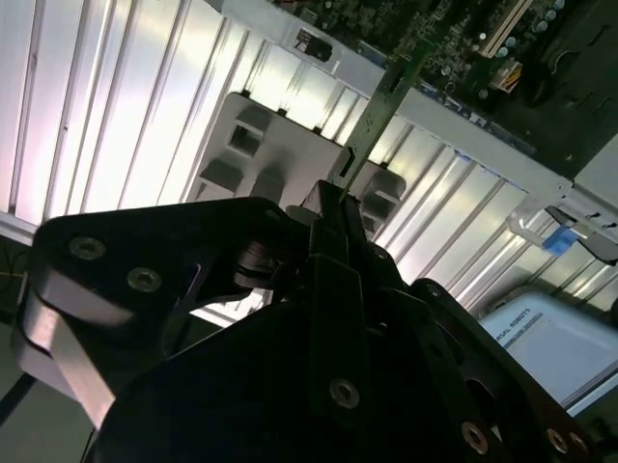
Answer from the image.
depth at pixel [519, 279] (centimeters) ... 46.8
Distance (pixel [486, 30], pixel [238, 55]) (centimeters) ... 21.9
sensor-to-pixel [564, 195] distance (centimeters) ... 23.1
estimated depth of pixel [387, 139] (centimeters) ... 39.1
pixel [486, 30] to pixel [148, 314] depth separation (centimeters) ... 25.1
